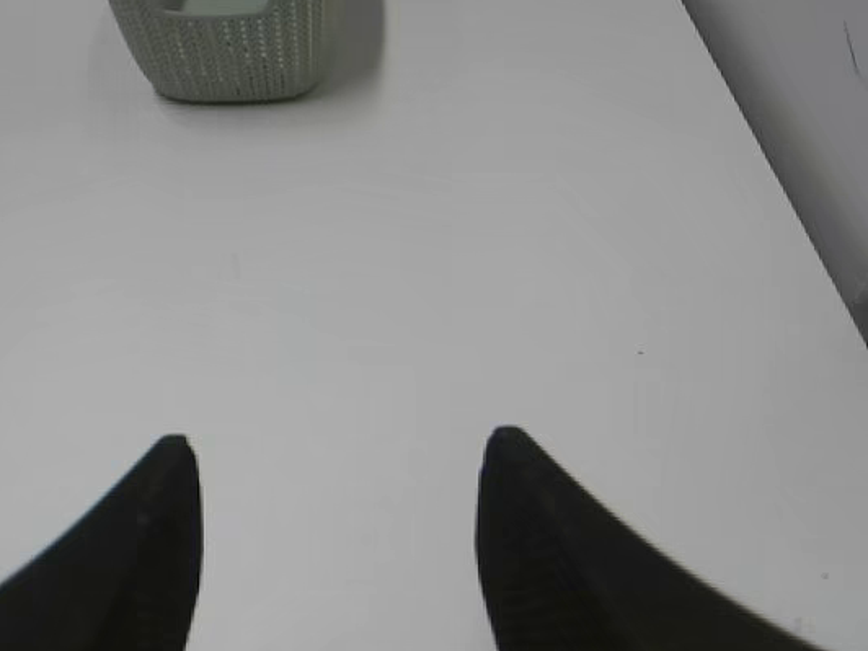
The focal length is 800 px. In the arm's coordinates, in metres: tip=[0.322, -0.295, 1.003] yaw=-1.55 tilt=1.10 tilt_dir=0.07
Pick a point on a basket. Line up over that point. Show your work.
Basket: pixel (242, 33)
Spot straight below the gripper: below the picture
Error right in the picture ≈ -0.065 m
Error up in the picture ≈ 0.378 m
Picture right, in the arm's axes = (cos(yaw), sin(yaw)) = (cos(-1.55), sin(-1.55)) = (0.021, -1.000)
Picture up, in the arm's axes = (-sin(yaw), cos(yaw)) = (1.000, 0.021)
Move = error right · picture right + error up · picture up = -0.065 · (0.021, -1.000) + 0.378 · (1.000, 0.021) = (0.377, 0.073) m
New position = tip + move = (0.322, -0.295) + (0.377, 0.073) = (0.699, -0.222) m
Distance to move = √(0.377² + 0.073²) = 0.384 m
Lined up already (within 0.02 m)? 0.384 ≥ 0.02, so no
